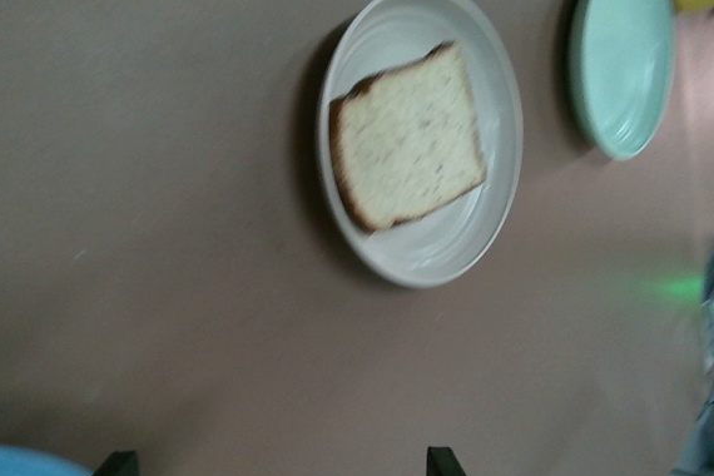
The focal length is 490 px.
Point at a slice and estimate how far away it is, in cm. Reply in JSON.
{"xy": [406, 154], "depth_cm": 34.0}
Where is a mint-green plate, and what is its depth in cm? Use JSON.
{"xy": [623, 29], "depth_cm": 52.1}
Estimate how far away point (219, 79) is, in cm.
27.0
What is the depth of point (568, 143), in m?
0.493
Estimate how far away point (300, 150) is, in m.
0.307
